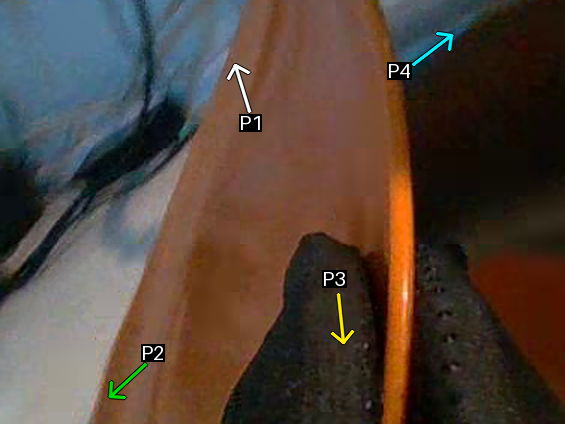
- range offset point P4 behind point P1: 17.7 centimeters
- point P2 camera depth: 25.2 centimeters
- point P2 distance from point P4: 30.0 centimeters
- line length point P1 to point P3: 16.2 centimeters
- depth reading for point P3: 6.6 centimeters
